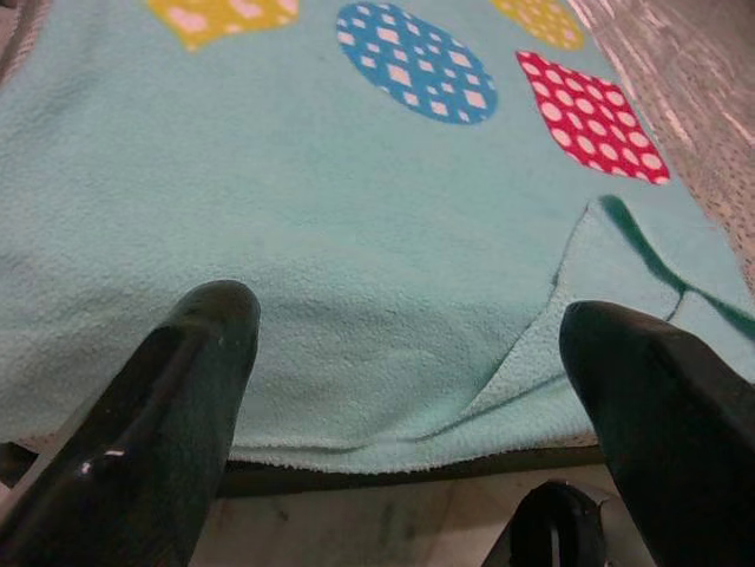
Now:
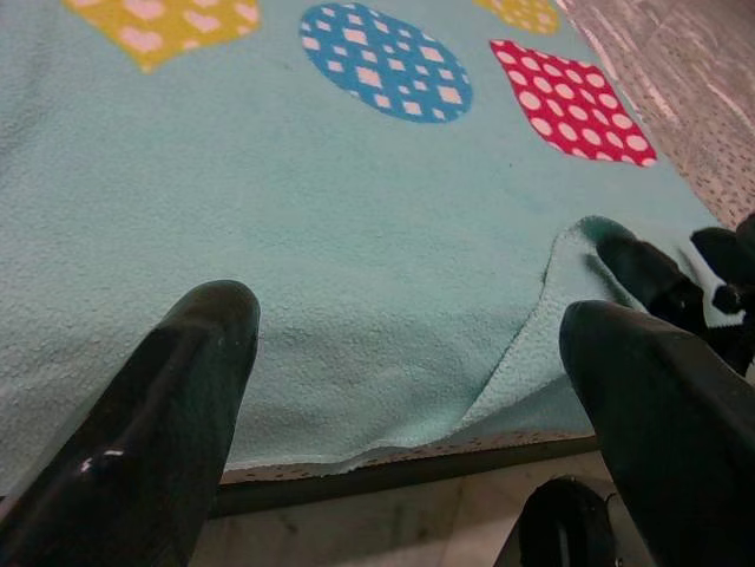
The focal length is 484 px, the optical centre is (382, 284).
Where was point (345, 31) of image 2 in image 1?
[378, 29]
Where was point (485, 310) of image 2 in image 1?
[496, 303]
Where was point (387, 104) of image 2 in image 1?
[415, 102]
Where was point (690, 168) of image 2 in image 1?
[702, 191]
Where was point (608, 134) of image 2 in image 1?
[624, 150]
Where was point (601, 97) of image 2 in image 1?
[619, 114]
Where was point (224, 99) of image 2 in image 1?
[261, 83]
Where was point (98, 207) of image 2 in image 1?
[139, 171]
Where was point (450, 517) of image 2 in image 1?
[438, 520]
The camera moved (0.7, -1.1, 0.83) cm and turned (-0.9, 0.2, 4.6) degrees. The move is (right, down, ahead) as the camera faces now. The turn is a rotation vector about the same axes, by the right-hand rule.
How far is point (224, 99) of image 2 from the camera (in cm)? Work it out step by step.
Same point in image 1: (261, 83)
Lens distortion: small
Corrected for the turn = (261, 83) rotated by (0.9, -0.2, -4.6) degrees = (242, 84)
Disparity in x = 242 - 224 = 18 px
Pixels from centre = 242 - 382 = -140 px
Depth = (focal length × move right - pixels from centre × move ahead) / disparity = (484 × 0.7 - (-140) × 0.83) / 18 = (338.8 - (-116.2)) / 18 = 455 / 18 = 25.3 cm
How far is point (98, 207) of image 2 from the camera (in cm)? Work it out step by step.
Same point in image 1: (139, 171)
Lens distortion: small
Corrected for the turn = (139, 171) rotated by (0.9, -0.2, -4.6) degrees = (127, 183)
Disparity in x = 127 - 98 = 29 px
Pixels from centre = 127 - 382 = -255 px
Depth = (focal length × move right - pixels from centre × move ahead) / disparity = (484 × 0.7 - (-255) × 0.83) / 29 = (338.8 - (-211.65)) / 29 = 550.45 / 29 = 19.0 cm
